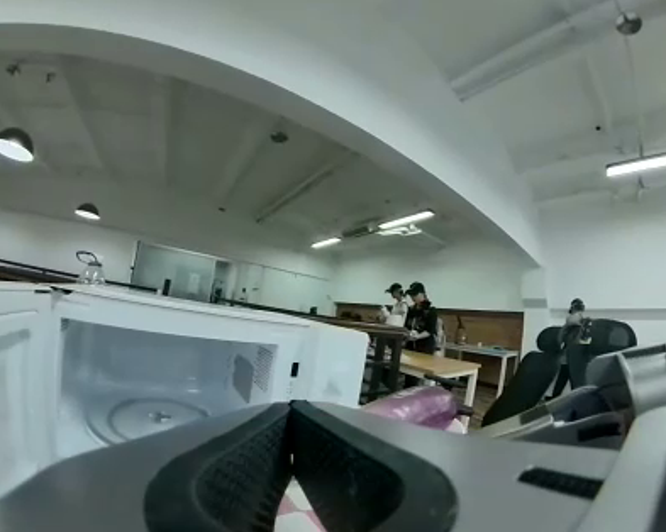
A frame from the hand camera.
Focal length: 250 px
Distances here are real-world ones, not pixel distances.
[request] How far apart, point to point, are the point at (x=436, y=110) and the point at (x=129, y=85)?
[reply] About 349 centimeters.
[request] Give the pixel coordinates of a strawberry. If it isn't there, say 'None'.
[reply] None
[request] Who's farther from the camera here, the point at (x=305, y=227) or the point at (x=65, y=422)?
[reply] The point at (x=305, y=227) is further away.
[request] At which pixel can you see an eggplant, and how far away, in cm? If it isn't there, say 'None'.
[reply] (x=416, y=407), 18 centimeters
